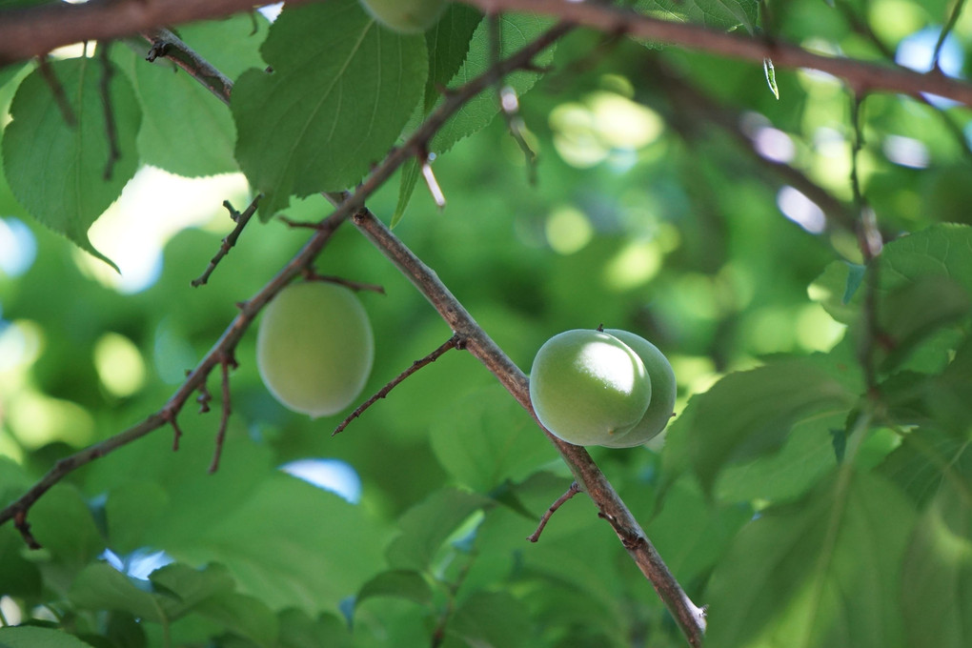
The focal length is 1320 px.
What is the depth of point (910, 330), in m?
0.231
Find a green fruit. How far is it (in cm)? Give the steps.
Location: (314, 348)
Edges: (313, 282), (314, 416)
Span in pixels = sqrt((314 - 313)**2 + (416 - 282)**2) = 134 px
Real span ~ 3.9 cm
Depth = focal length * real span / span in pixels = 1320 * 3.9 / 134 = 38.4 cm
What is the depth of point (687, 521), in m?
0.382
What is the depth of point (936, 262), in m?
0.283
